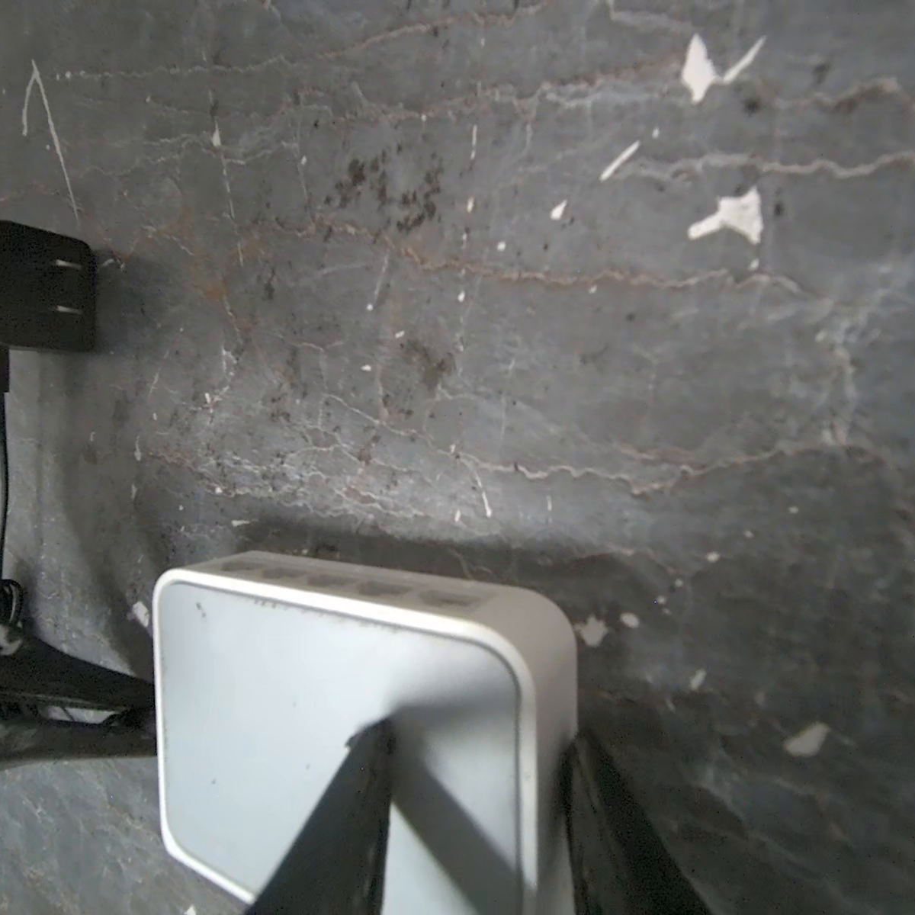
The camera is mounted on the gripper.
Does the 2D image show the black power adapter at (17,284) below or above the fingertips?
above
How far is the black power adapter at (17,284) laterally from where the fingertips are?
14.0cm to the left
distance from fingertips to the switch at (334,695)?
2.9cm
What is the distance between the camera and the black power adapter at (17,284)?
15.7cm
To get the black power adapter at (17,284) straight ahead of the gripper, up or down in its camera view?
up
